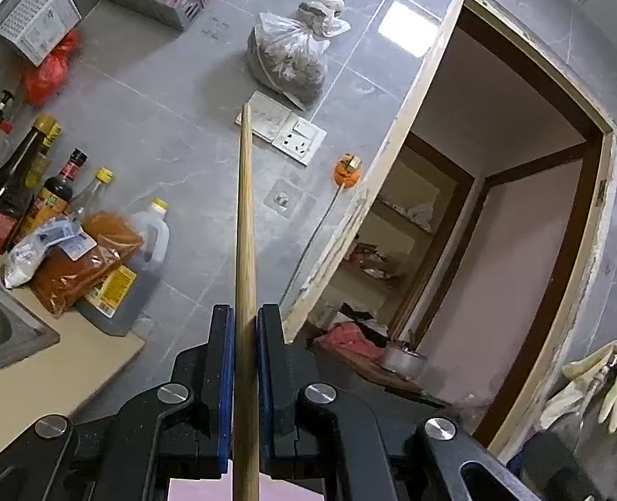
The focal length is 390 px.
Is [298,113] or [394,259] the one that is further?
[394,259]

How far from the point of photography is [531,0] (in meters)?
0.939

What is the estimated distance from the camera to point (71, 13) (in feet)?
1.791

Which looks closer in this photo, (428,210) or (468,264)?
(468,264)

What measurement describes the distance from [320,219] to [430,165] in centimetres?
165.7

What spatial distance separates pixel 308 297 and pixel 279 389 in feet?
2.298

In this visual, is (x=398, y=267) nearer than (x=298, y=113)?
No

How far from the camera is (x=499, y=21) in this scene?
0.924 m

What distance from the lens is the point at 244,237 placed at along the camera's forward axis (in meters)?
0.144

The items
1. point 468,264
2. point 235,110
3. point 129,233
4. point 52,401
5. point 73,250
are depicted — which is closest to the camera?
point 52,401

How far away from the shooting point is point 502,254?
1.662 metres

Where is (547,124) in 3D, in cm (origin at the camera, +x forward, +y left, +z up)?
(166.3, -125.5, 59.5)

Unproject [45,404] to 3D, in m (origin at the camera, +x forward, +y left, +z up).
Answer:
(0.308, 0.255, -0.164)

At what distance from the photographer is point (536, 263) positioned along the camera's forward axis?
139.4cm

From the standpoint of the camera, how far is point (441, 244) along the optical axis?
2152 millimetres

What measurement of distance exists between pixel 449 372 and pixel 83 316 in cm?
146.7

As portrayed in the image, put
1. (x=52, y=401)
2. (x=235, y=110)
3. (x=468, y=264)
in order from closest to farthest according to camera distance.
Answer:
(x=52, y=401)
(x=235, y=110)
(x=468, y=264)

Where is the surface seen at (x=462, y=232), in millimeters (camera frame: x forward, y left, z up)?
(2113, -882, 86)

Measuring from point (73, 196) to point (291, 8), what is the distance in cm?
63.7

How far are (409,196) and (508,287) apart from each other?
3.087 feet

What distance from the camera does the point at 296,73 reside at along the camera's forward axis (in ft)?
2.270

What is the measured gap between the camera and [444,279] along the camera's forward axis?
6.740ft

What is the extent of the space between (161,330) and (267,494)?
1.348 feet
